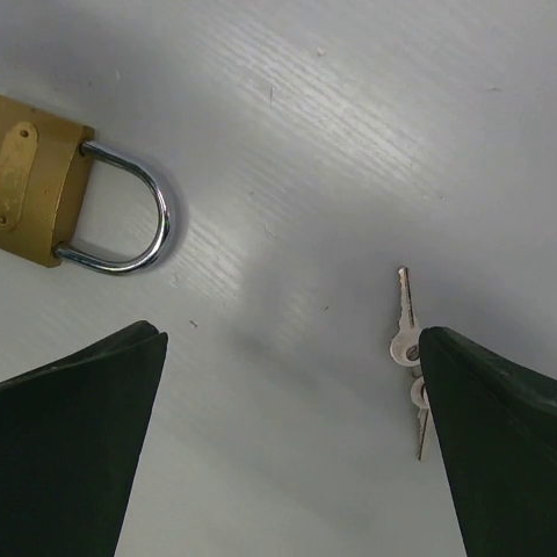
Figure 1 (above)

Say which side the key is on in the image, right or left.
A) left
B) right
B
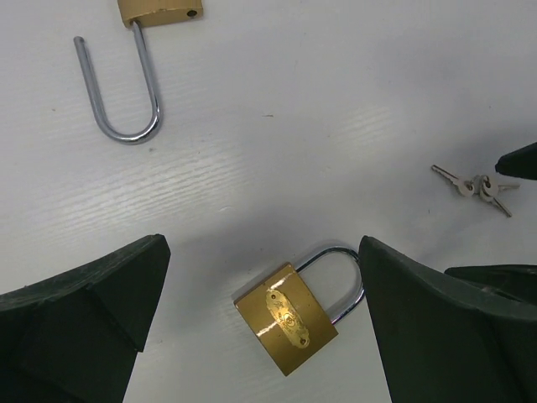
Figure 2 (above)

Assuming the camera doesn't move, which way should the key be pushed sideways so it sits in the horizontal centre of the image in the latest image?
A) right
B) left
B
